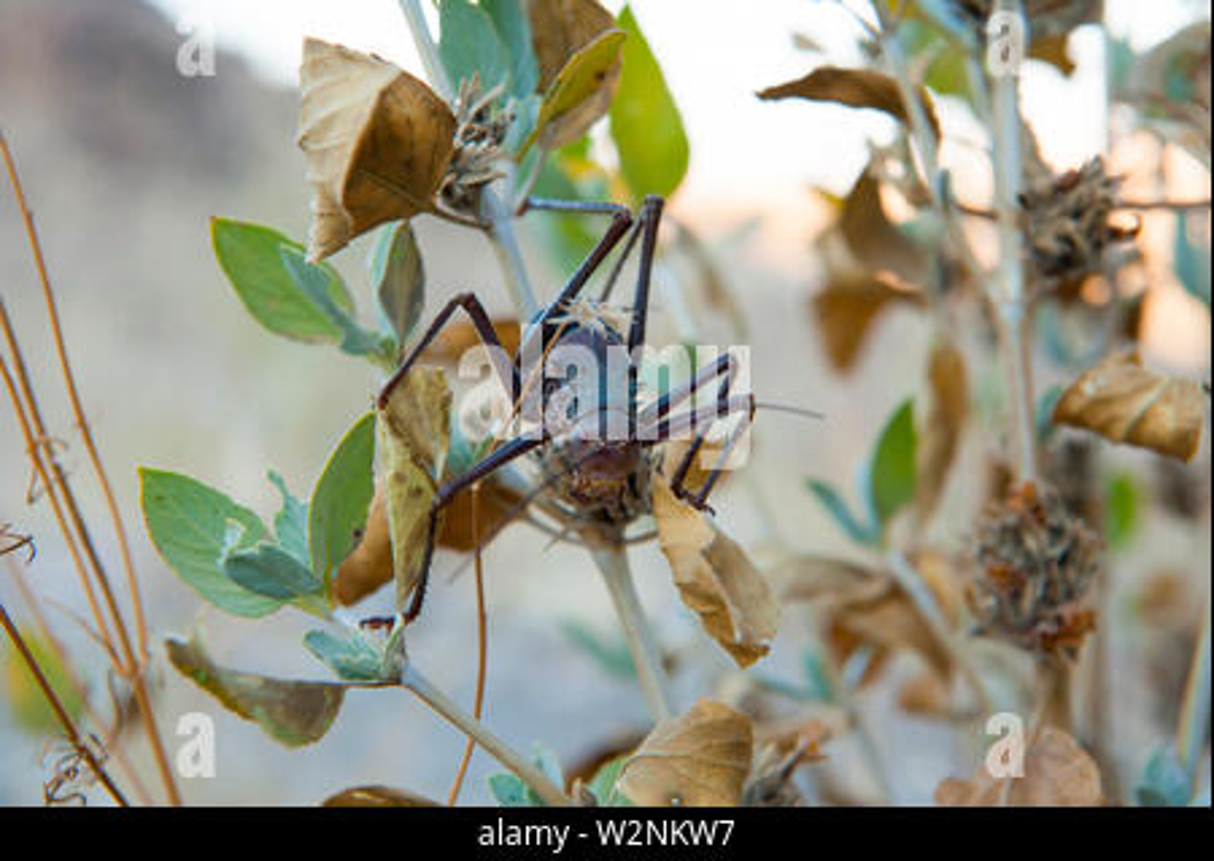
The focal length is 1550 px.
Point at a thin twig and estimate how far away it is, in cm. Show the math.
Position in the image: (481, 646)
Edge pixels: (454, 805), (478, 481)
Size in the image = √((478 − 454)² + (805 − 481)²) = 325 px
True size ≈ 4.4 cm
Depth = focal length × true size / size in the image = 1550 × 4.4 / 325 = 21.0 cm
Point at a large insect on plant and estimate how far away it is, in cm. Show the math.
Position in the image: (589, 395)
Edge pixels: (411, 616), (648, 201)
Size in the image = √((648 − 411)² + (616 − 201)²) = 478 px
True size ≈ 6.5 cm
Depth = focal length × true size / size in the image = 1550 × 6.5 / 478 = 21.1 cm
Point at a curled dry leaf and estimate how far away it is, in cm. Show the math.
Position in the image: (414, 465)
Edge pixels: (403, 603), (422, 368)
Size in the image = √((422 − 403)² + (603 − 368)²) = 236 px
True size ≈ 2.9 cm
Depth = focal length × true size / size in the image = 1550 × 2.9 / 236 = 19.0 cm
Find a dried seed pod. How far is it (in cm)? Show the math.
Position in the image: (1034, 573)
Edge pixels: (1023, 484), (1045, 657)
Size in the image = √((1045 − 1023)² + (657 − 484)²) = 174 px
True size ≈ 2.7 cm
Depth = focal length × true size / size in the image = 1550 × 2.7 / 174 = 24.1 cm
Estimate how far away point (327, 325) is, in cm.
20.7
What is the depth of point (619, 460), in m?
0.203
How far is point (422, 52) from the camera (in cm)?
20.0
